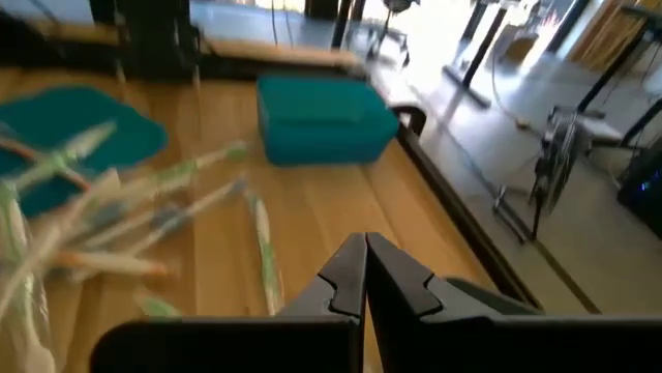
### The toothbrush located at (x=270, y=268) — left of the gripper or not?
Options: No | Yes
Yes

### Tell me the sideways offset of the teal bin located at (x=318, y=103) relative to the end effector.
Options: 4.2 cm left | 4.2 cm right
4.2 cm left

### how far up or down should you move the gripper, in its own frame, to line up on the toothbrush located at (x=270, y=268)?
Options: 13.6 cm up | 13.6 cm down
13.6 cm down

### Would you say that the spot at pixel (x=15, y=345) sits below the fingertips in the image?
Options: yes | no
yes

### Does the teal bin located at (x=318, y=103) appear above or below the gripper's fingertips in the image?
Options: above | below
above

